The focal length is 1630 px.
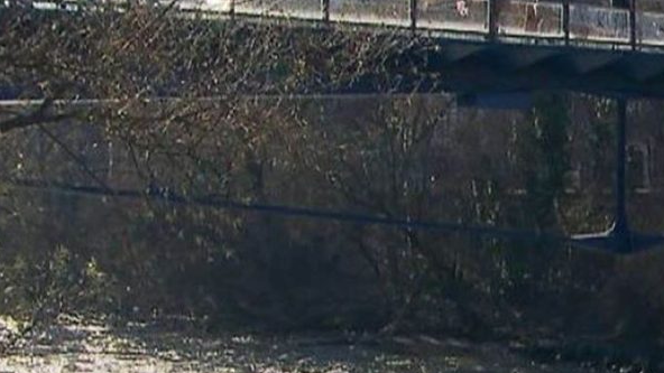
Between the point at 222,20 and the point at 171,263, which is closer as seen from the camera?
the point at 222,20

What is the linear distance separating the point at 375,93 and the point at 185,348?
1189 cm

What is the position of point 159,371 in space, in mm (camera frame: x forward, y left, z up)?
(29177, 3061, -3296)

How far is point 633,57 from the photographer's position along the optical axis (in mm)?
24855

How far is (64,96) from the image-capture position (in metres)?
10.8

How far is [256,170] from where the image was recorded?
39222 mm

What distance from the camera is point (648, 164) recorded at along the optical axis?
39885mm

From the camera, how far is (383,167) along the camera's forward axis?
4114cm

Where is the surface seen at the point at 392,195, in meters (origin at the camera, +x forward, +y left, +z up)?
(40.77, -1.50, -0.22)

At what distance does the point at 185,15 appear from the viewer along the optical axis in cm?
1440

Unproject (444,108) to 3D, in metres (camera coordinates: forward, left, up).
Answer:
(40.93, -2.83, 1.97)

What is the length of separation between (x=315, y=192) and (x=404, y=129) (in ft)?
9.33

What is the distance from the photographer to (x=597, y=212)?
3903 cm

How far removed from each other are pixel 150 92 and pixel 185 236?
108 ft

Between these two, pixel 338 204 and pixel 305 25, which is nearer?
pixel 305 25

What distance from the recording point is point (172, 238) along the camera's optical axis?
44213 millimetres

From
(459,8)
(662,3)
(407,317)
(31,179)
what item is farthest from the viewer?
(407,317)

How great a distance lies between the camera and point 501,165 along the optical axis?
4159cm

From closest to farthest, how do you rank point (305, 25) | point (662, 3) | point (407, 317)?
point (305, 25)
point (662, 3)
point (407, 317)

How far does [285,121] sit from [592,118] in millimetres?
28725

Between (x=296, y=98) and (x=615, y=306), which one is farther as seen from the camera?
(x=615, y=306)

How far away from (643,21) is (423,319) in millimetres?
14981

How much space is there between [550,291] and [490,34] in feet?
55.4
